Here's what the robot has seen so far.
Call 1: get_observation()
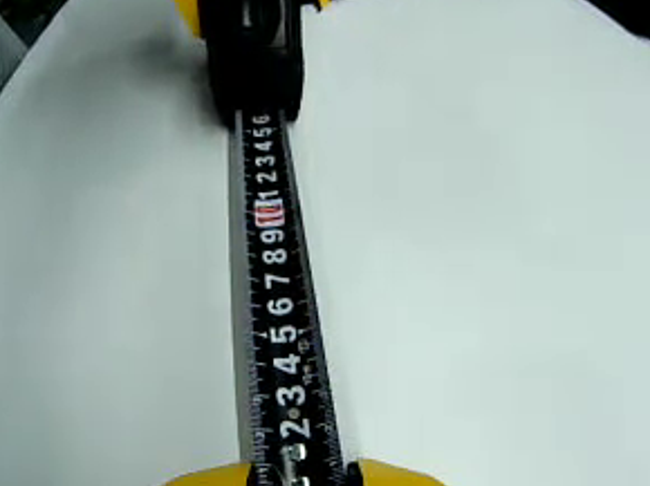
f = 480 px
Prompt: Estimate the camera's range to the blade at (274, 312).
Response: 14.8 centimetres

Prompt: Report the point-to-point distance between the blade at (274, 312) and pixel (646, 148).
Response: 23.4 centimetres

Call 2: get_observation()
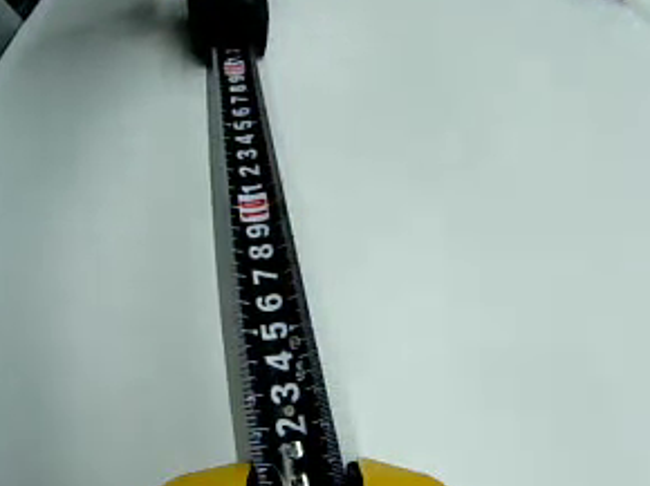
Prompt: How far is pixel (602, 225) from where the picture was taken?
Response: 18.6 centimetres

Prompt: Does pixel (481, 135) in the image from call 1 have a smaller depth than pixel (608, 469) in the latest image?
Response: No

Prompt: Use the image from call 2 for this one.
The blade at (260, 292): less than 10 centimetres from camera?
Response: No

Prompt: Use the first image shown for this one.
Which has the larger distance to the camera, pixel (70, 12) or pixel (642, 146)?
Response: Pixel (70, 12)

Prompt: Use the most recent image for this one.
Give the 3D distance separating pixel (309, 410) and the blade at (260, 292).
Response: 4.2 centimetres

